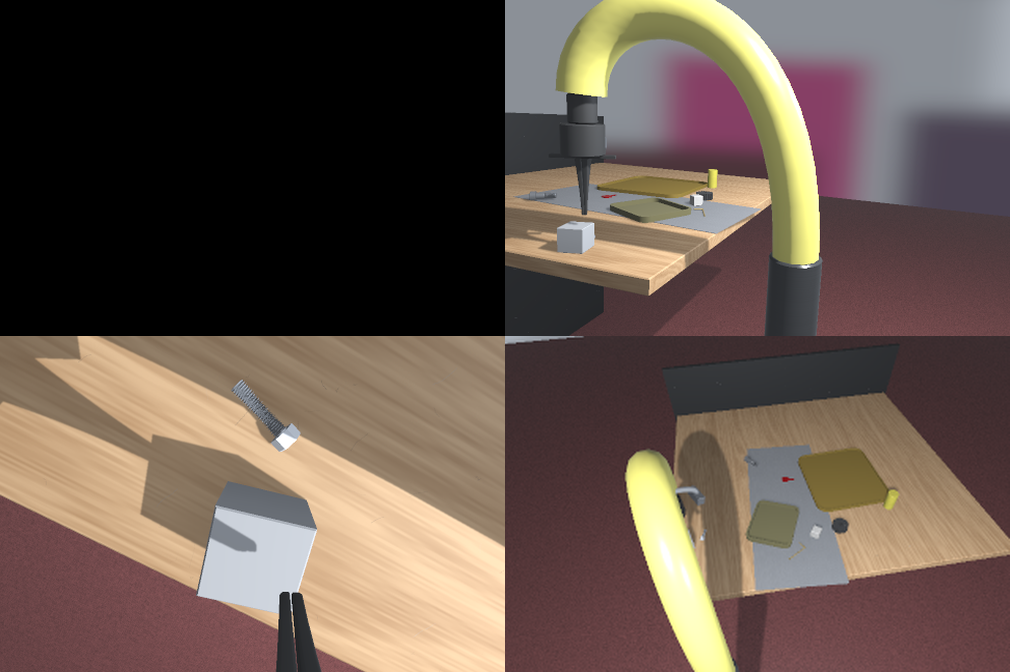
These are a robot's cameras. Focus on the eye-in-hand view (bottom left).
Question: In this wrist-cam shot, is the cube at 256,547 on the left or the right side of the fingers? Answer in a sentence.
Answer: Relative to the end effector, the cube at 256,547 falls on the left.

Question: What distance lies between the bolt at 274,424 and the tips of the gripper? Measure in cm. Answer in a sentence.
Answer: From the fingertips, the distance to the bolt at 274,424 comes to 8.1 centimetres.

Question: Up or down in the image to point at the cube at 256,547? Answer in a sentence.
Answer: In this camera frame, the fingers aim at the cube at 256,547 once they move up.

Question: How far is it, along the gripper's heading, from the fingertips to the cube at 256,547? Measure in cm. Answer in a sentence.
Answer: Measured along the approach axis, the fingertips are short of the cube at 256,547 by 2.0 centimetres.

